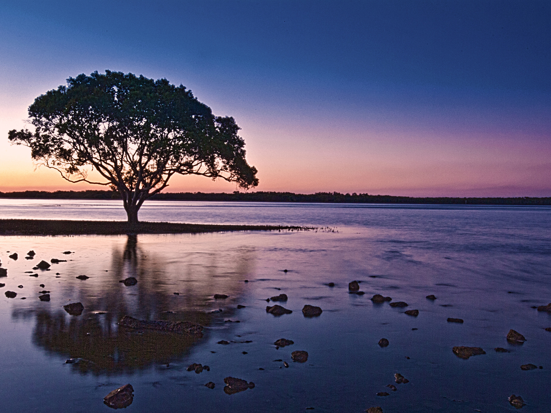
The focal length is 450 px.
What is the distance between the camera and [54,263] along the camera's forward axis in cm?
2214

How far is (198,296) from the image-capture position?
15.7 m

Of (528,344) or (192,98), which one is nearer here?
(528,344)

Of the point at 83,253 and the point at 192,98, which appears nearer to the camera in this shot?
the point at 83,253

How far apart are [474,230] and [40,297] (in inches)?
2321

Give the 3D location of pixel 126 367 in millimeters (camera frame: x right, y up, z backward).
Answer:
(-2907, -3138, -8831)

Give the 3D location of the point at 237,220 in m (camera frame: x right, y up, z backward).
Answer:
(-6.60, -2.39, -79.24)

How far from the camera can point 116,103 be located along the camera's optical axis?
42.1 metres

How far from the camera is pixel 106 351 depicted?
9.63 metres

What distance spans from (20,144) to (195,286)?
35468mm

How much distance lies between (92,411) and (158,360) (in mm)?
2180

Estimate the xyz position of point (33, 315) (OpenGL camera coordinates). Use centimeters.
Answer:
(-673, -303, -1257)

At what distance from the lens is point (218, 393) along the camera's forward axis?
25.8 feet

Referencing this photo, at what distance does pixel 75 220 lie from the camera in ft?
189

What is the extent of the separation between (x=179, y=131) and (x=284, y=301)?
1256 inches

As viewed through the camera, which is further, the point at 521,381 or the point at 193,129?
the point at 193,129

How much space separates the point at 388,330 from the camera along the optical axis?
1219 centimetres

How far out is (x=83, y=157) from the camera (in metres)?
44.1

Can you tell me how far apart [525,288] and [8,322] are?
1944 cm

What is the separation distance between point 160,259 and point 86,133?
2277 centimetres

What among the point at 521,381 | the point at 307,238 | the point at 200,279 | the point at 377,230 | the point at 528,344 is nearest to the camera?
the point at 521,381

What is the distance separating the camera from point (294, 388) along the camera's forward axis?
321 inches

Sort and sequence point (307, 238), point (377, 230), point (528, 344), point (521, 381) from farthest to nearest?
point (377, 230)
point (307, 238)
point (528, 344)
point (521, 381)
